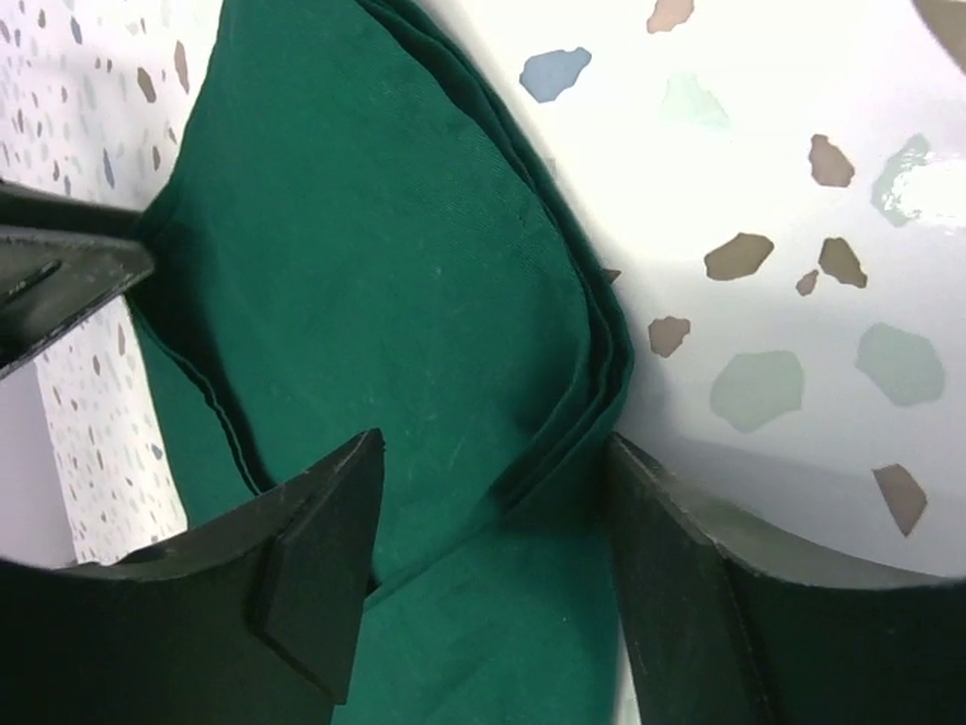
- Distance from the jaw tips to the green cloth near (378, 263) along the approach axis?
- approximately 0.061 meters
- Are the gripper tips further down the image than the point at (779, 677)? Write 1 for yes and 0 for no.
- 0
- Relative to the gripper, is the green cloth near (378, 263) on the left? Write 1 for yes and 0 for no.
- 1
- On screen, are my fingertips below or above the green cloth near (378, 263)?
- below
